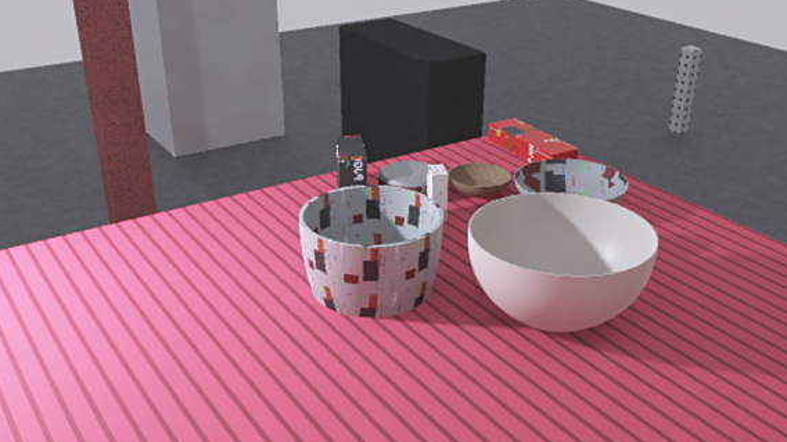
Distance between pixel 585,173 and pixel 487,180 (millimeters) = 135
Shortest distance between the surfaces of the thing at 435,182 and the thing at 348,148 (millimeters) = 79
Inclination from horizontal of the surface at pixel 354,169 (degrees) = 90
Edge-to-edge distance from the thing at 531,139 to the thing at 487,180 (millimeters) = 84
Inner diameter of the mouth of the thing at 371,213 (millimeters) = 145
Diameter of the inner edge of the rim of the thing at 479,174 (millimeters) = 83
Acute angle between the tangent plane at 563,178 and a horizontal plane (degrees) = 38
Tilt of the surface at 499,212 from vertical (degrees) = 4
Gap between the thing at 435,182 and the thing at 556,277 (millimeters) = 140
